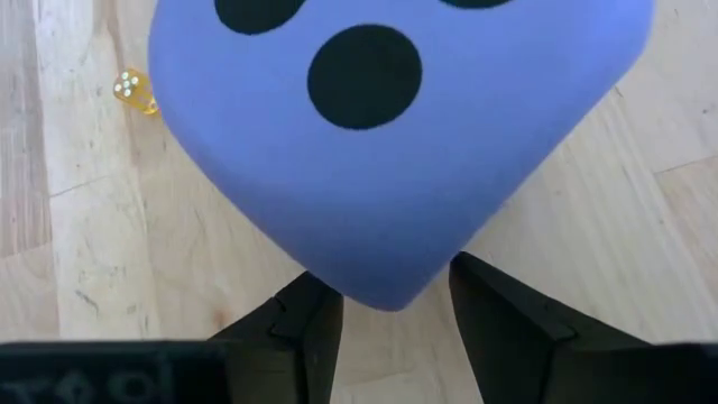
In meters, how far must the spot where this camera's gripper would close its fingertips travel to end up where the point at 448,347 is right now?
0.04

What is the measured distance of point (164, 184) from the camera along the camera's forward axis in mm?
163

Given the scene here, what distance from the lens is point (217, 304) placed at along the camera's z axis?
147mm

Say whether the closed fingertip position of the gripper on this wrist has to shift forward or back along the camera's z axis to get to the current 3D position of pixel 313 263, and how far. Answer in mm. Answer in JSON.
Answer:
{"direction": "back", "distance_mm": 46}

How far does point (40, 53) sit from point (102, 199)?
0.10 meters

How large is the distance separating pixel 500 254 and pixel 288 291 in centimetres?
8.3

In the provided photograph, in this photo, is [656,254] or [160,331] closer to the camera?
[656,254]

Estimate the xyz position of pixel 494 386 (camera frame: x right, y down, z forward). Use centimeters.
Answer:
(2.9, 3.9, 7.8)

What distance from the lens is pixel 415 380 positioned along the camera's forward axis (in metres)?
0.13

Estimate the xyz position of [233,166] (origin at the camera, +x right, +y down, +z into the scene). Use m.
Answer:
(-0.021, -0.006, 0.061)

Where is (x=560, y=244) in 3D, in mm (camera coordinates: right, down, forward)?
(70, 14, 126)

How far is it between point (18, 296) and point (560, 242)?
0.760 ft

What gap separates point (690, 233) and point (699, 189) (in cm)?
1.6

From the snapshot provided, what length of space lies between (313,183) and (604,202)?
115mm

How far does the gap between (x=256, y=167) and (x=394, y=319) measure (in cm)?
9.1

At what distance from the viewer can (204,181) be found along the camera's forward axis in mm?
160

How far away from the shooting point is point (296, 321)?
0.07 meters

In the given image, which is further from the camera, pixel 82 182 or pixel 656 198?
pixel 82 182

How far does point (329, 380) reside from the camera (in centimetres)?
8.5

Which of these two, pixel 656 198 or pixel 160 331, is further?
pixel 160 331

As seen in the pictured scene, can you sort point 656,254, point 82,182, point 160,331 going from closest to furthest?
point 656,254 < point 160,331 < point 82,182

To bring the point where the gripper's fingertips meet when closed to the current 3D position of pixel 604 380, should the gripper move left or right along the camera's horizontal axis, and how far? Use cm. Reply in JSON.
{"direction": "right", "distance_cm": 2.1}

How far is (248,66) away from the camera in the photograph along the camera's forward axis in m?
0.06

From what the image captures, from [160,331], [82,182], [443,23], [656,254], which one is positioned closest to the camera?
[443,23]

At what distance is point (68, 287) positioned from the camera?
16.2cm

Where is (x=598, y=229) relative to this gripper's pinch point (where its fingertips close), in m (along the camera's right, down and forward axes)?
(0.072, -0.010, 0.016)

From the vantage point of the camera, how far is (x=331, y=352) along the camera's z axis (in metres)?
0.09
